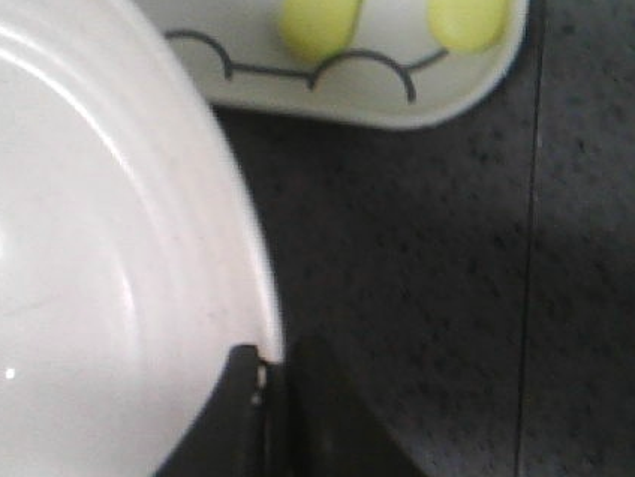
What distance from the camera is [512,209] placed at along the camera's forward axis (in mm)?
219

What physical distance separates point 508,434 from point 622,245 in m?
0.062

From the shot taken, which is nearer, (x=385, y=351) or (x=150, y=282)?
(x=150, y=282)

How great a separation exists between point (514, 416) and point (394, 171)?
77 mm

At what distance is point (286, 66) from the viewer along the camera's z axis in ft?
0.735

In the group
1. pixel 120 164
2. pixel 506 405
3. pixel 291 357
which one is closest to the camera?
pixel 291 357

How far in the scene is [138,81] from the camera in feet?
0.408

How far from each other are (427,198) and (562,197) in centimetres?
3.8

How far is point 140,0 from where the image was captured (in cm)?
23.5

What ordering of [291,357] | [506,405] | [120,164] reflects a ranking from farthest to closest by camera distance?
1. [506,405]
2. [120,164]
3. [291,357]

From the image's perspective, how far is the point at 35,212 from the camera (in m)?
0.138

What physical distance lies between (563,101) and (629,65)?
2.1 cm

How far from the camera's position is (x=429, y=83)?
0.216m

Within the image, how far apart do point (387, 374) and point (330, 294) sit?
0.028m

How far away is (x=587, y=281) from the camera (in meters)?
0.215

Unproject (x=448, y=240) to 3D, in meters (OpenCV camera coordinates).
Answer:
(0.038, 0.001, 0.220)

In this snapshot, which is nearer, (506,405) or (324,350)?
(324,350)

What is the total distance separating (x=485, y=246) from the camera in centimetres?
21.9

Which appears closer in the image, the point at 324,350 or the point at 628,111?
the point at 324,350

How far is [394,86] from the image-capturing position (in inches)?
8.58

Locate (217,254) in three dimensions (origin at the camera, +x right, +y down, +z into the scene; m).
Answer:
(-0.017, 0.003, 0.125)

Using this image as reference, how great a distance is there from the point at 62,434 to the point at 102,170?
51mm

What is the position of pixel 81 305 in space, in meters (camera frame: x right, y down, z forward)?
(-0.045, 0.013, 0.139)
